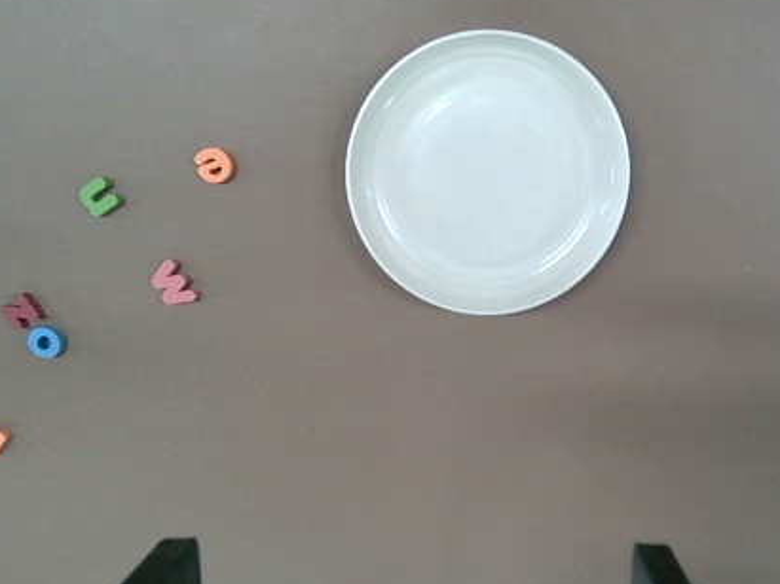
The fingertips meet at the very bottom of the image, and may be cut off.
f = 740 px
Quick check: fingertips to the plate at (486, 167), along the approach axis, how far?
a. 19.9 cm
b. 38.3 cm
b
left/right distance from the fingertips to the plate at (486, 167)
a. right: 2.5 cm
b. left: 2.5 cm
a
Looking at the wrist feed, should the fingers be moved up or down to point at the plate at (486, 167)?
a. down
b. up
b
